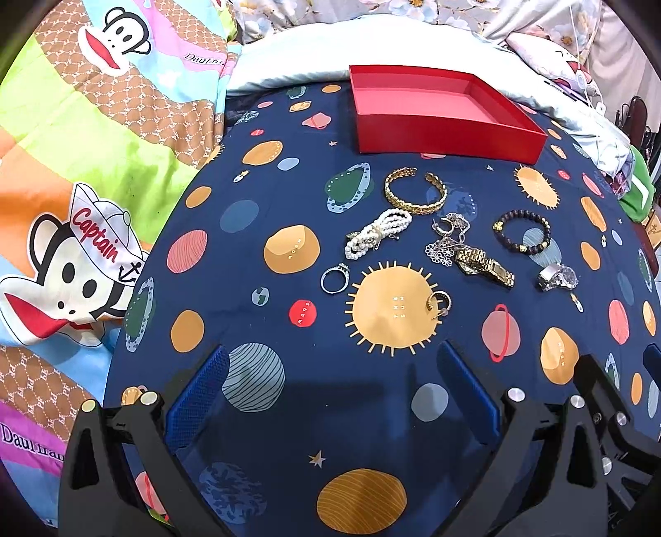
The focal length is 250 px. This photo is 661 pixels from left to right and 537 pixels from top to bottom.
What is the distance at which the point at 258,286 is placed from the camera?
18.8cm

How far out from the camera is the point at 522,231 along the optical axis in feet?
0.622

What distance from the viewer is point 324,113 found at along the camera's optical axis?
327 mm

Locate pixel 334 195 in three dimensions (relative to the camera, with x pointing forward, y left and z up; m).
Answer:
(0.230, -0.004, 0.068)

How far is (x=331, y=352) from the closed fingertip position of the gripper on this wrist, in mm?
34

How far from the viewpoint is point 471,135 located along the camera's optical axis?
216 millimetres

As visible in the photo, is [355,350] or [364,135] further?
[364,135]

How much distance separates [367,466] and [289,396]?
6.7 cm

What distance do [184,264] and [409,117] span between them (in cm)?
26.1

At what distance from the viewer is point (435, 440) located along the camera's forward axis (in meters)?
0.120

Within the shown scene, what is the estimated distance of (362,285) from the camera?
0.592ft

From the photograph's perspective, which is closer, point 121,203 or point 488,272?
point 488,272

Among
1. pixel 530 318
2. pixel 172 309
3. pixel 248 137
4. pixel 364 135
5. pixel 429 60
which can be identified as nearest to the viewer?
pixel 530 318

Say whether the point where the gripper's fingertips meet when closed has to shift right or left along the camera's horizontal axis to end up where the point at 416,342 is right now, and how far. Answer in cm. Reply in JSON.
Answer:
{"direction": "right", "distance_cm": 5.6}

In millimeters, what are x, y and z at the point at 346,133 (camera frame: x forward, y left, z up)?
(288, -20, 171)

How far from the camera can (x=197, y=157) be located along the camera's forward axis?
347 mm

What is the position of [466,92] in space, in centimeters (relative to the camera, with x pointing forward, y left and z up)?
(34.4, -25.7, 33.5)

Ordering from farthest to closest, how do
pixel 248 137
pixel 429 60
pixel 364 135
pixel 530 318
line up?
pixel 429 60 → pixel 248 137 → pixel 364 135 → pixel 530 318

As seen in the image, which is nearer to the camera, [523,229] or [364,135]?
[523,229]

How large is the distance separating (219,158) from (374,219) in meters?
0.231

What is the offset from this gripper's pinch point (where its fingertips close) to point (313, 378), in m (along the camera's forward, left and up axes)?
(0.019, 0.010, -0.035)

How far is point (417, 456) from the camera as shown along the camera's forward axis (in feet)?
0.382

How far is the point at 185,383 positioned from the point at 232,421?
0.087 metres

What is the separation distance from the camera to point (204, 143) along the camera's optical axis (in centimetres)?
34.6

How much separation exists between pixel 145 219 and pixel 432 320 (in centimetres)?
35.7

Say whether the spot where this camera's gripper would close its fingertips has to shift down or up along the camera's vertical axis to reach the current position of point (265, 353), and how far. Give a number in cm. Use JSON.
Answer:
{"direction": "down", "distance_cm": 2.2}

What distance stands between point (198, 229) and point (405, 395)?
0.232 meters
